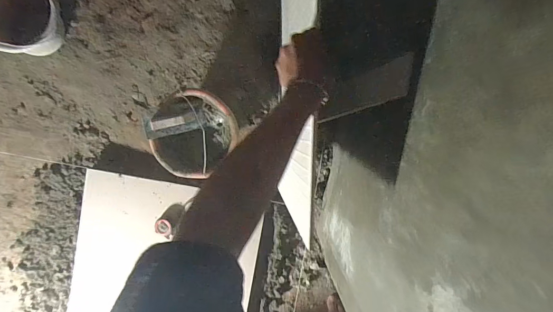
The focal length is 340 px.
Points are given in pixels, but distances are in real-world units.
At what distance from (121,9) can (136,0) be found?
0.187 feet

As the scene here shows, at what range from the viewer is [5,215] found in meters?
1.123

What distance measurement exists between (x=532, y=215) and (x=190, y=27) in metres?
1.025

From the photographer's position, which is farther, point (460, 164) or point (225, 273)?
point (225, 273)

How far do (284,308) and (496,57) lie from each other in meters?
1.018

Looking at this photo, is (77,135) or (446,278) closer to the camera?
(446,278)

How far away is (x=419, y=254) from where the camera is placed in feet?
1.424

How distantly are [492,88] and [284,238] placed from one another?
85.3 centimetres

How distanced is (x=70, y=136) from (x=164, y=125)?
40.8 cm

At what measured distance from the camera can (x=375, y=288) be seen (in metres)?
0.542

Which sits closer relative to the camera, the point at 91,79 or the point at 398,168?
the point at 398,168

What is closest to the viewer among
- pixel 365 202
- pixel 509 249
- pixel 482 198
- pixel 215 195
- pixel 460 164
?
pixel 509 249

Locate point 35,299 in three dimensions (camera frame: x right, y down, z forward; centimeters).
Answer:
(-84.6, 49.9, 111.3)

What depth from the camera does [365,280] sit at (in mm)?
600

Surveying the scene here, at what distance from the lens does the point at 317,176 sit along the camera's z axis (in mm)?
1122

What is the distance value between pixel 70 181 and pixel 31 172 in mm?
152

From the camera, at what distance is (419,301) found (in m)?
0.412

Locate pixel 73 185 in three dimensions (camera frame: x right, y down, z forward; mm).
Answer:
(-684, 100, 1086)

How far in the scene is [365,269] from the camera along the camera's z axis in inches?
23.78

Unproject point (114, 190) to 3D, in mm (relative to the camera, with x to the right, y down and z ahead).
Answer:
(-528, 111, 1059)

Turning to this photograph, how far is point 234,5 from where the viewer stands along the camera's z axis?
1.078m

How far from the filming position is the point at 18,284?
111.0 centimetres

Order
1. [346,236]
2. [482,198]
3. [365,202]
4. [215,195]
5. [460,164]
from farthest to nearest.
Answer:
[215,195], [346,236], [365,202], [460,164], [482,198]
